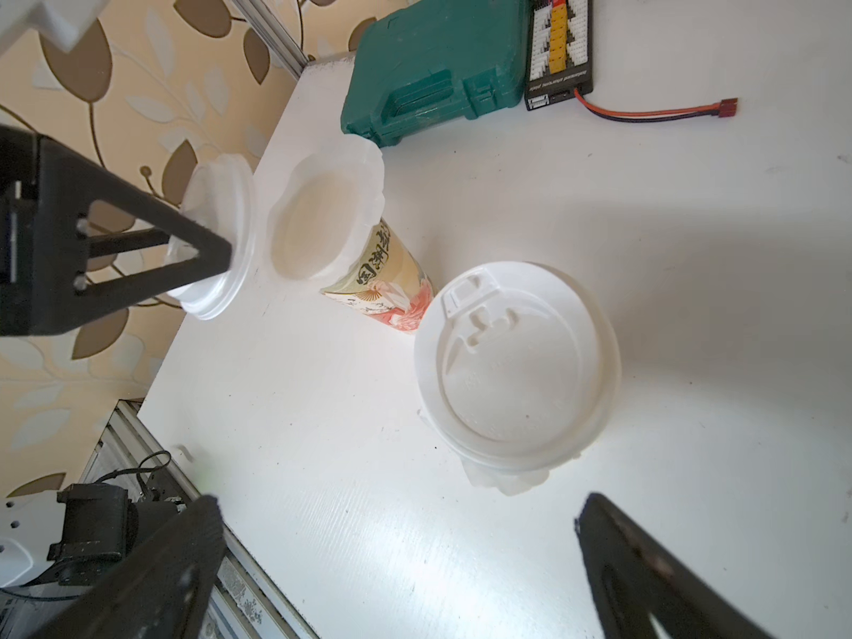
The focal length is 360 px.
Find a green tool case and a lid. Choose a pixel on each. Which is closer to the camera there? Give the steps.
Green tool case: pixel (440, 65), depth ≈ 43.6 cm
Lid: pixel (515, 344), depth ≈ 15.5 cm
Compare the depths: 15.5 < 43.6
Closer to the camera: lid
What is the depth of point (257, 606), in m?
0.381
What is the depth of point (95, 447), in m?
0.680
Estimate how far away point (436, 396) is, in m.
0.162
